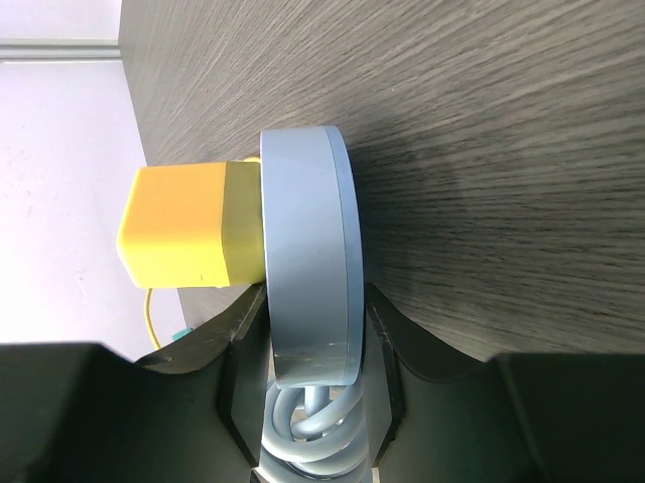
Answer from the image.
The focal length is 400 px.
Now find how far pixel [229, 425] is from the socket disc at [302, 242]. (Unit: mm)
52 millimetres
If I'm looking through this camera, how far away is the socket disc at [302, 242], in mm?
111 millimetres
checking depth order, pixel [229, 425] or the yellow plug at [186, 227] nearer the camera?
pixel [229, 425]
